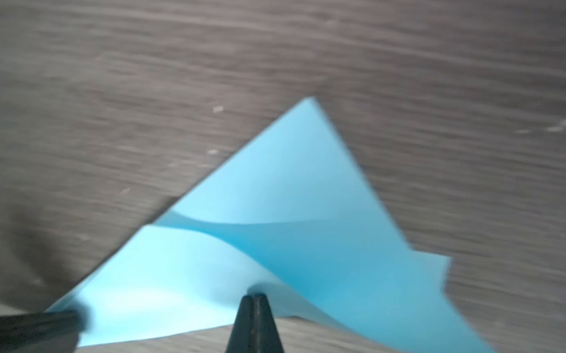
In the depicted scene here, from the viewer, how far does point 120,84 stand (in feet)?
0.250

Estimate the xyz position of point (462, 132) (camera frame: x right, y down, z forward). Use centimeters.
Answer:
(5.5, -1.3, 7.8)

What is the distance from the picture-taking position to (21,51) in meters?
0.074

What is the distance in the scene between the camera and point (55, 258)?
0.095 meters

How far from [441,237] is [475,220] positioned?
0.012 metres

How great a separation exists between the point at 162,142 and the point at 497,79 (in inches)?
4.24

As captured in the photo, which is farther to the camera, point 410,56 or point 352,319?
point 352,319

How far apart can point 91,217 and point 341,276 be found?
0.104 m

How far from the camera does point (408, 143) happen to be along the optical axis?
0.079 meters

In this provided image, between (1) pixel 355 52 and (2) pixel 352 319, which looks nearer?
(1) pixel 355 52

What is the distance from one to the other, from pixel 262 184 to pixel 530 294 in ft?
0.330

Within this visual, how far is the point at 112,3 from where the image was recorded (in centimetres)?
7.0

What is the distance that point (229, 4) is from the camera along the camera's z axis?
0.070 metres

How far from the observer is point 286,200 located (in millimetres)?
84

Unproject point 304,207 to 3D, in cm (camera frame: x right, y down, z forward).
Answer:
(0.7, 1.0, 8.4)

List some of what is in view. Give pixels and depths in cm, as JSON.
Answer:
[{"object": "paper", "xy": [281, 215], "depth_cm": 8.5}]

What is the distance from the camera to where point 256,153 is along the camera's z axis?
0.080 metres
